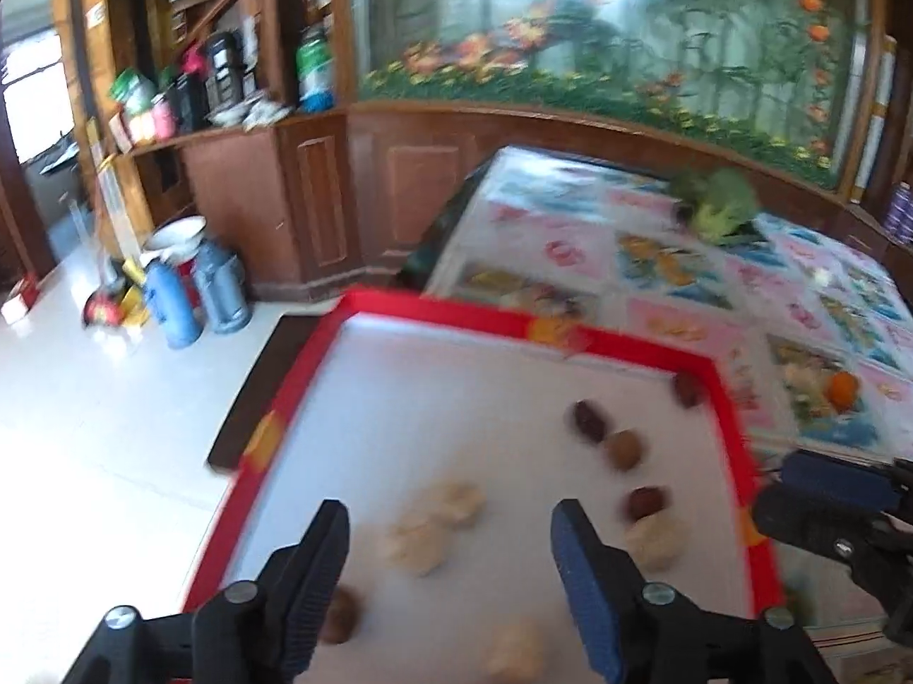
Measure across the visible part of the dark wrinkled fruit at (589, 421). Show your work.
Real size ≈ 2.5 cm
Endpoints: (573, 405), (604, 437)
Size in the image = √((604 - 573)² + (437 - 405)²) = 45 px
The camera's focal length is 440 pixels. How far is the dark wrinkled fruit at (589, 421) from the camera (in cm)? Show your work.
Depth = focal length · real size / size in the image = 440 · 2.5 / 45 = 24.4 cm
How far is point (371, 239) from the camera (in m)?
1.505
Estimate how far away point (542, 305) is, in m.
0.334
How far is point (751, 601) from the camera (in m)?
0.164
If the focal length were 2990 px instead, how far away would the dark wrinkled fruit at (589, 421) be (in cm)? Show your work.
Depth = focal length · real size / size in the image = 2990 · 2.5 / 45 = 166.1 cm
